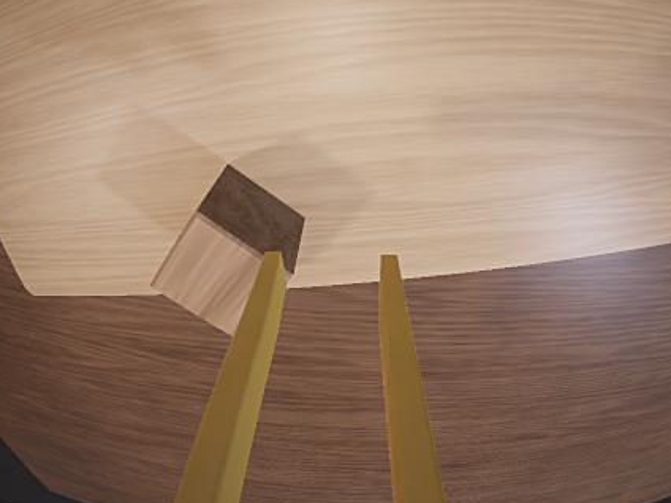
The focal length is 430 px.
Work out which of the spot at pixel <510, 209> and the block @ <228, 249> is closer to the camera.
=> block @ <228, 249>
Work out which of the spot at pixel <84, 46> and the spot at pixel <364, 399> is closer to the camera.
=> spot at pixel <84, 46>
Work out which of the spot at pixel <19, 418> and the spot at pixel <491, 135> is closer to the camera.
=> spot at pixel <491, 135>
Distance from camera to the spot at pixel <662, 187>: does it exceed 42cm? Return a boolean.
=> false
